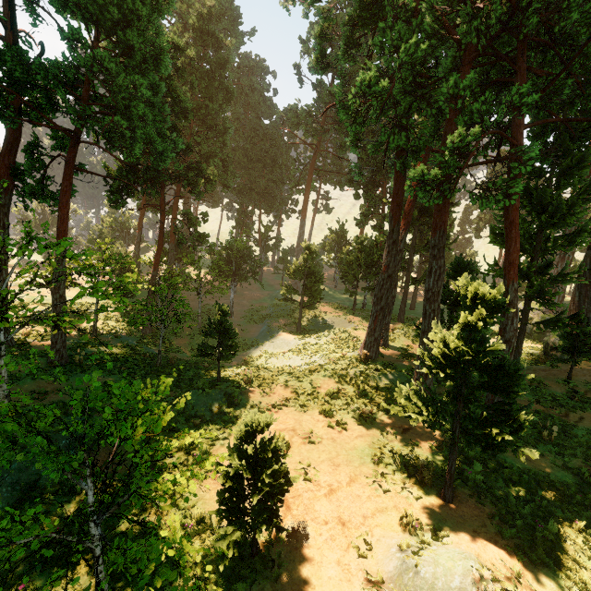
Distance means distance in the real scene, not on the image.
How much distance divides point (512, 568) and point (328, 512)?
4092mm

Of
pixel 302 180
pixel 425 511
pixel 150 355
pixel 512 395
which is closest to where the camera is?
pixel 512 395

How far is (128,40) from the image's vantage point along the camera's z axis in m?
13.4

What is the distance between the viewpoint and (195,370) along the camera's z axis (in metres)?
19.4

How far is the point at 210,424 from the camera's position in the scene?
36.3ft

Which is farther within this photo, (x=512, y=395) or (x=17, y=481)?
(x=17, y=481)

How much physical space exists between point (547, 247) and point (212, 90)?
3163 cm

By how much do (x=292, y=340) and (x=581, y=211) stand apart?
18999 millimetres

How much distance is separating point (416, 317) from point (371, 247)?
10430mm

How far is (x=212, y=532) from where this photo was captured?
7.29 metres

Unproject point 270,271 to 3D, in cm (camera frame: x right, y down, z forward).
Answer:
(-508, -490, 5912)

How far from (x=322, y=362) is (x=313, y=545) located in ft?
35.7

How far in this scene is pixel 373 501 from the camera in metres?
8.24

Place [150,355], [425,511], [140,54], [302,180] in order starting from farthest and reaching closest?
[302,180] > [150,355] > [140,54] > [425,511]

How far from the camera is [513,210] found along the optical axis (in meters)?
10.3

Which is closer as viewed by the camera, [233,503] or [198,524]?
[233,503]

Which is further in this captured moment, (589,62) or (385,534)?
(589,62)

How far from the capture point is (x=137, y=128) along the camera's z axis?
14.1 meters

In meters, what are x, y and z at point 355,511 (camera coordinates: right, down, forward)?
(1.63, 5.83, 7.98)

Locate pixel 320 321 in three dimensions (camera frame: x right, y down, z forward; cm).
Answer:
(263, 273, 3062)

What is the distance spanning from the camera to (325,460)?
381 inches

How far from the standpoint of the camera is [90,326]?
85.2 feet

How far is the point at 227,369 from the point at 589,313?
23092 millimetres
